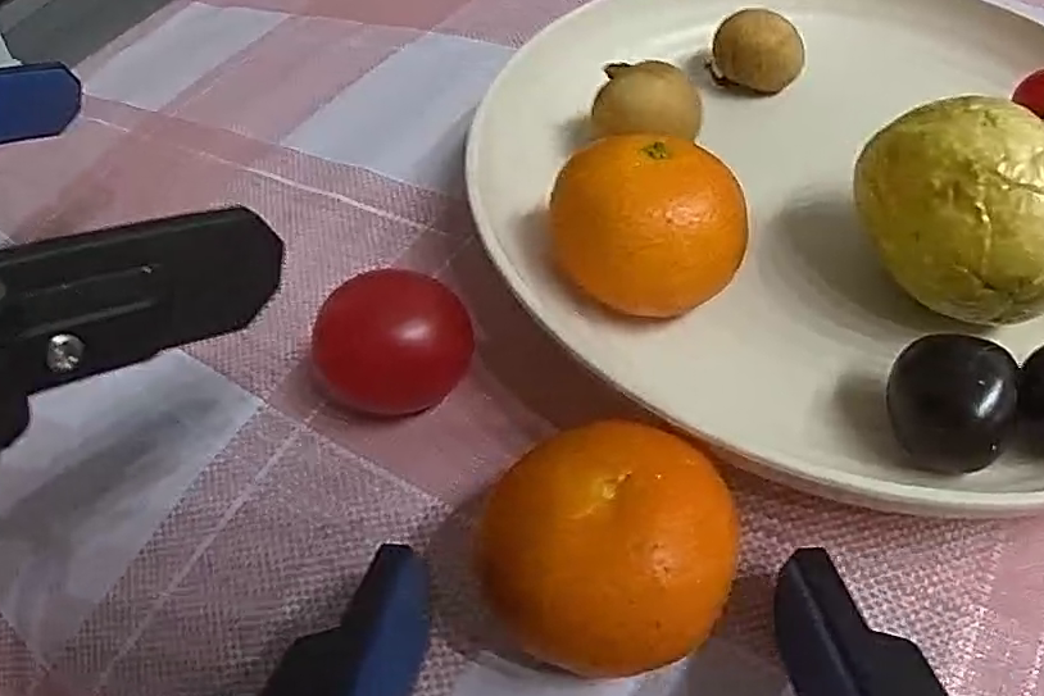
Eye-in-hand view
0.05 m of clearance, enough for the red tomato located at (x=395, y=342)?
yep
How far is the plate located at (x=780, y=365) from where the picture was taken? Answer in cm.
16 cm
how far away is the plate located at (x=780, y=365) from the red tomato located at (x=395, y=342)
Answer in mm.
76 mm
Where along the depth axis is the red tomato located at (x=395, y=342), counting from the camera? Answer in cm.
14 cm
